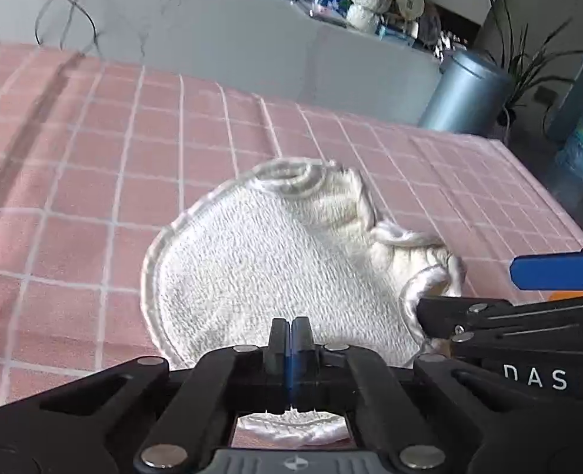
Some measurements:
- closest to lens, the spot at <402, 205> or the spot at <124, 49>: spot at <402, 205>
- line length the spot at <510, 186> to the spot at <513, 363> (millimetres): 401
- farther target (the spot at <510, 186>, the spot at <457, 396>): spot at <510, 186>
- farther item, the spot at <199, 42> vs the spot at <268, 139>: spot at <199, 42>
- viewer distance to the spot at <513, 363> (millimetres): 106
- distance from the spot at <457, 396> to the spot at <124, 49> (millimetres): 1358
